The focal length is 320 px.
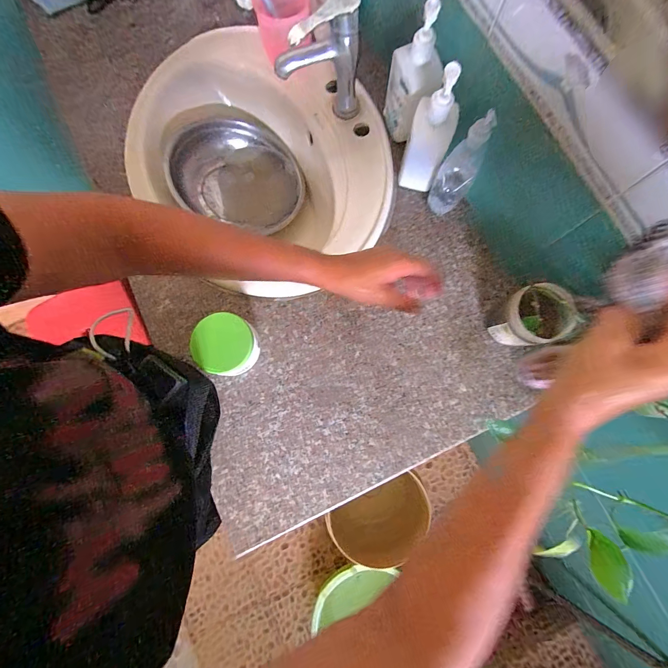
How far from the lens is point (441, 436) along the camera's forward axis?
503 mm

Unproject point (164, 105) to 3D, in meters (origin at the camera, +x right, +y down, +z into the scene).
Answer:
(-0.336, -0.454, 0.637)

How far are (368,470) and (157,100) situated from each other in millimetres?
792

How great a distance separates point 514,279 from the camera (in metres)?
0.54

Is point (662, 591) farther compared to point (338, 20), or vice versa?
point (662, 591)

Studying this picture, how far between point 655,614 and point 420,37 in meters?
1.30

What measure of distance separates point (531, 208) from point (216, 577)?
58.77 inches

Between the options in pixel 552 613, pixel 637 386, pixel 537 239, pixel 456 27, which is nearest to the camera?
pixel 637 386

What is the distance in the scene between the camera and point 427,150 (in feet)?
1.60

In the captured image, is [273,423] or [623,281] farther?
[273,423]

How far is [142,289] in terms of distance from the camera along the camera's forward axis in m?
0.55

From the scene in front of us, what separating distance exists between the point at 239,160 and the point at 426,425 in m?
0.66

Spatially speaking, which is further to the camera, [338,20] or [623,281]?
[338,20]

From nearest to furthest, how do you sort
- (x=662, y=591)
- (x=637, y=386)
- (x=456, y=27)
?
(x=637, y=386) < (x=456, y=27) < (x=662, y=591)

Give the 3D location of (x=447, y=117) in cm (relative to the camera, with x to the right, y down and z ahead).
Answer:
(15.6, -29.7, 43.9)

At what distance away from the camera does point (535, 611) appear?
104.4 centimetres

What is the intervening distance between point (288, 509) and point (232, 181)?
2.159 feet

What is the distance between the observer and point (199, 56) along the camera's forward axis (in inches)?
24.31

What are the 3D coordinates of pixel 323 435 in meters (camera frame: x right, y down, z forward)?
(-0.017, 0.161, 0.508)

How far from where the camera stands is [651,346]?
225 mm

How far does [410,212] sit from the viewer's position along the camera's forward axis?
1.856 ft

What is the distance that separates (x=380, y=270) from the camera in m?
0.35

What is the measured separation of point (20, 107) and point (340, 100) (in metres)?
0.82
